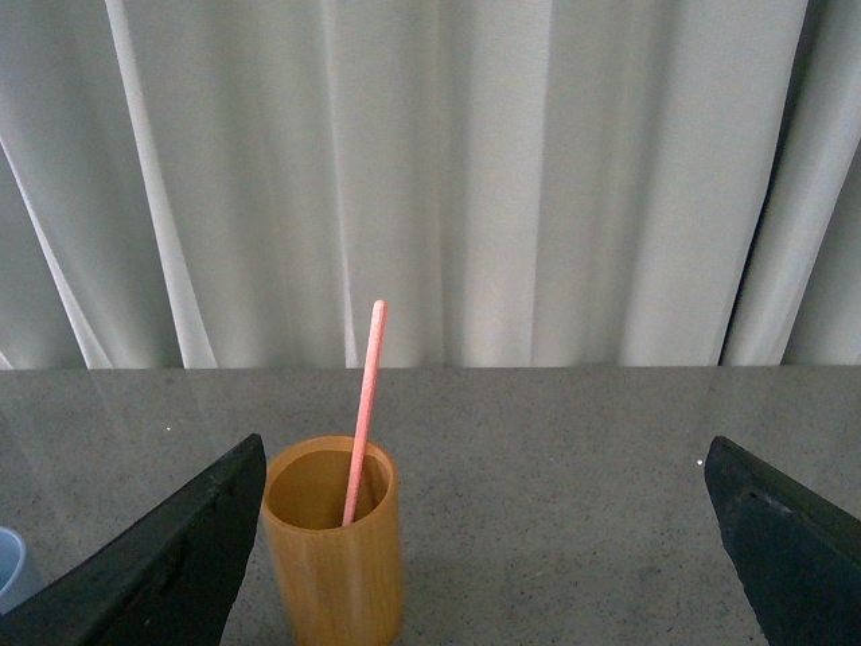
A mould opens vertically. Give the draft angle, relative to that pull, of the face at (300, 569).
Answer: Approx. 0°
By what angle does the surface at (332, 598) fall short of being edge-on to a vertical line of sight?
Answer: Approx. 0°
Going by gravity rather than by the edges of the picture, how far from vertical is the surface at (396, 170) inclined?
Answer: Approx. 1°
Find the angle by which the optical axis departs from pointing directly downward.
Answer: Approx. 61°
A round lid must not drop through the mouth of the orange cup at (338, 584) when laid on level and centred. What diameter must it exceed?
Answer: Approx. 0.073 m
